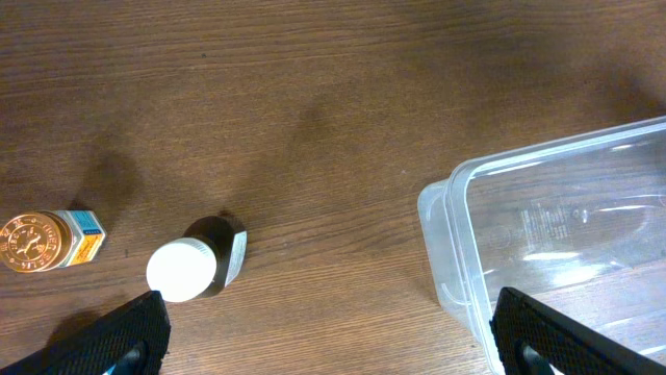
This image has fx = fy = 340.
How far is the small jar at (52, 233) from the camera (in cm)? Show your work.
Actual size ≈ 3.6 cm
Endpoints: (50, 211), (55, 266)
Size in the image = √((55 - 50)² + (266 - 211)²) = 55 px
Depth = focal length × actual size / size in the image = 340 × 3.6 / 55 = 22.3 cm
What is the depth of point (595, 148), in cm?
30.8
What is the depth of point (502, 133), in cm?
30.3
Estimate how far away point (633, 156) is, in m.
0.311
